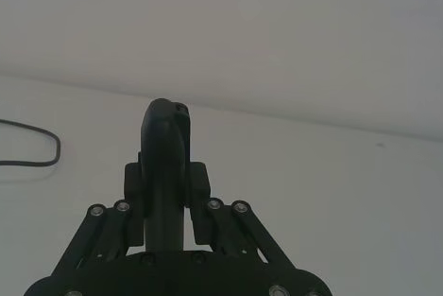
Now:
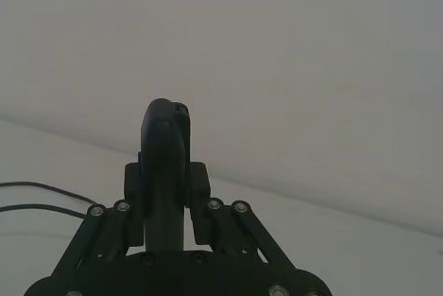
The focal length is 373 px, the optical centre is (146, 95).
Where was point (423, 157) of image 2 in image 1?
[367, 60]
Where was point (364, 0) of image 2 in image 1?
out of view
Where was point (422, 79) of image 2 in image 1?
out of view
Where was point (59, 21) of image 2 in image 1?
out of view
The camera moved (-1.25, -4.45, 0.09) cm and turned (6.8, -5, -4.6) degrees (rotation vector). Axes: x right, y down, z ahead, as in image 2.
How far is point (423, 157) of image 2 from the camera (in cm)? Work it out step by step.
Match in image 1: (367, 60)
Lens distortion: small
Without the rotation = (367, 60) rotated by (-6.8, 5, 4.6) degrees = (414, 124)
Disparity in y = 124 − 157 = -33 px
Pixels from centre = 124 − 95 = 29 px
Depth = (focal length × move down − pixels from centre × move ahead) ÷ disparity = (373 × (-4.45) − 29 × 0.09) ÷ (-33) = (-1659.85 − 2.61) ÷ (-33) = -1662.46 ÷ (-33) = 50.4 cm
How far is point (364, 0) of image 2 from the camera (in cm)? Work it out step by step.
Match in image 1: out of view, so can't triangulate
Estimated depth ≈ 46.3 cm
